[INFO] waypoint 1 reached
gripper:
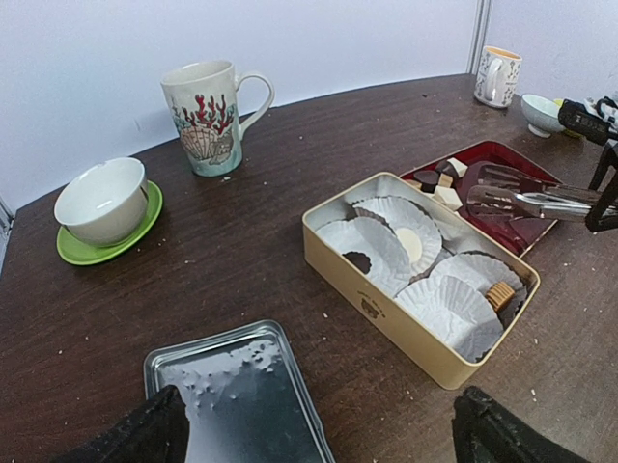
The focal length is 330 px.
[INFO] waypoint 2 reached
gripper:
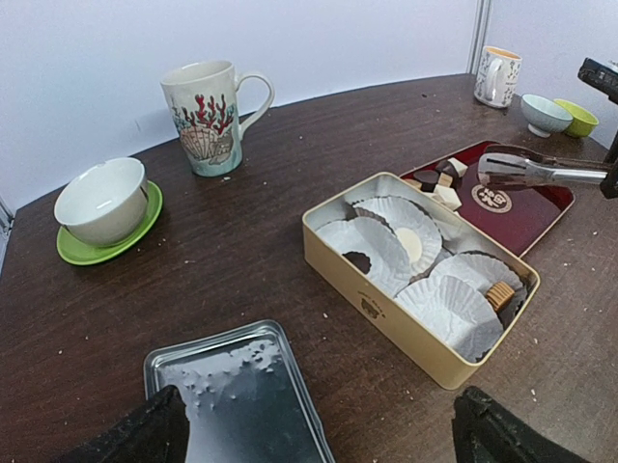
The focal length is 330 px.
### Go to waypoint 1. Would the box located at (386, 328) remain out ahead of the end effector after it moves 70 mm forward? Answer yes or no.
Yes

